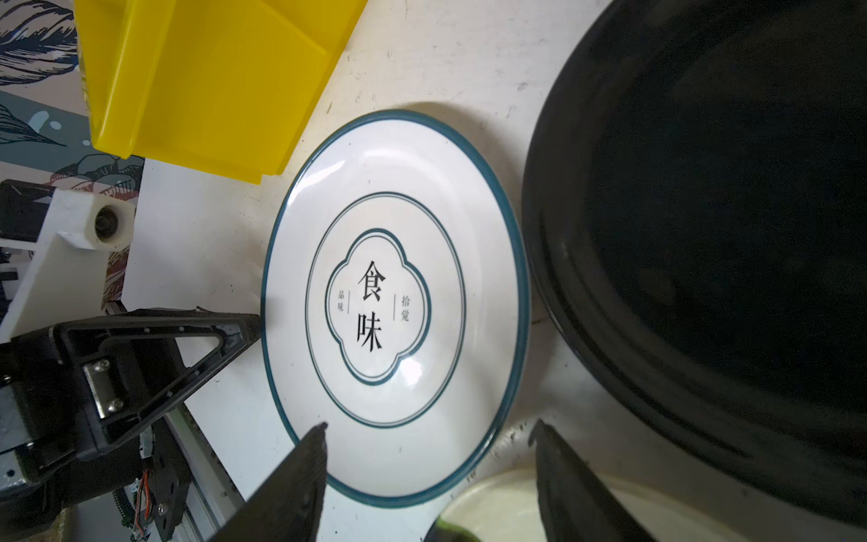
> How far in the gripper's pointing direction does the black plate seen at column 696, row 172 lie beyond the fingertips?
Roughly 34 millimeters ahead of the tips.
> Move the jaws to point at the black plate seen at column 696, row 172: how far each way?
81 millimeters right and 71 millimeters up to line up with the black plate seen at column 696, row 172.
